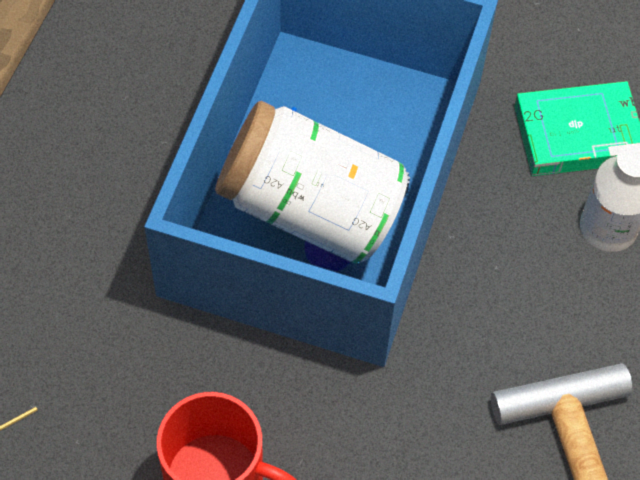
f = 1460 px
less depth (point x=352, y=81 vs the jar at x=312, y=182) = jar at x=312, y=182
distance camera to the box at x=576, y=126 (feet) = 4.2
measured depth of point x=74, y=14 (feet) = 4.5
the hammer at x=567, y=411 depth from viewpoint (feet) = 3.8
